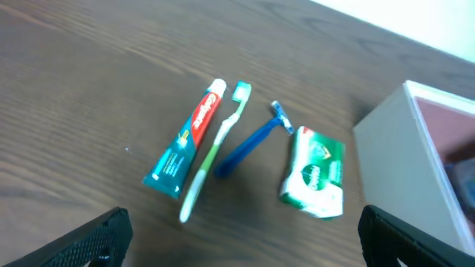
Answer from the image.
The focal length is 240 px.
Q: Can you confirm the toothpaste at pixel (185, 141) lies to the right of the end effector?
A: No
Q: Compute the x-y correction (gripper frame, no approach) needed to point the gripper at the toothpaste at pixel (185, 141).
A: Go 5.1 cm to the left and 3.8 cm down.
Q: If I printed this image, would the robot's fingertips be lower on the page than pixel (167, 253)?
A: No.
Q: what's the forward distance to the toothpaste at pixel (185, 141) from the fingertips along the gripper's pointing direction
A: I'd say 13.7 cm.
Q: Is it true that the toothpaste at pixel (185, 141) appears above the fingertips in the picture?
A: Yes.
